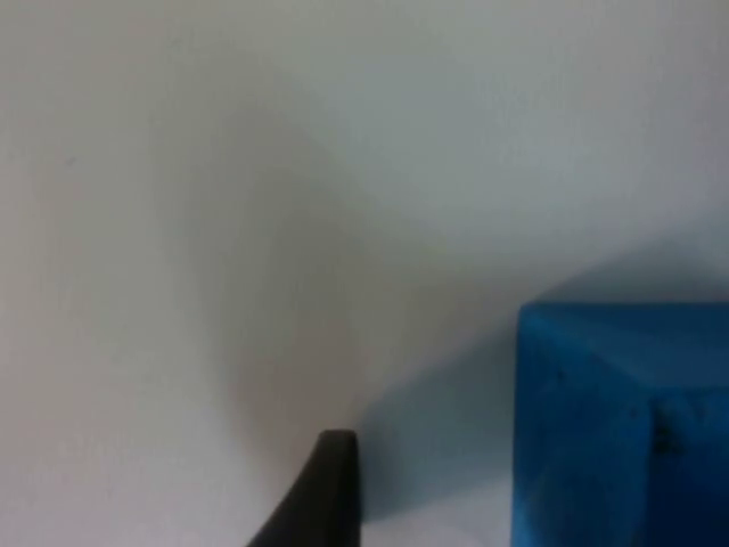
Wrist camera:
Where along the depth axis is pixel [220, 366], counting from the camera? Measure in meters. 0.116 m.
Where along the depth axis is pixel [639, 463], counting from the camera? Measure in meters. 0.077 m.
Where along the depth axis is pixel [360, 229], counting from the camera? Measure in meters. 0.115 m.
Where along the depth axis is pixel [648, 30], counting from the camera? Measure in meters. 0.114 m.
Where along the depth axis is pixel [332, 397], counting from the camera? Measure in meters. 0.118 m.
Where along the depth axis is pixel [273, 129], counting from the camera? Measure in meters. 0.111 m.
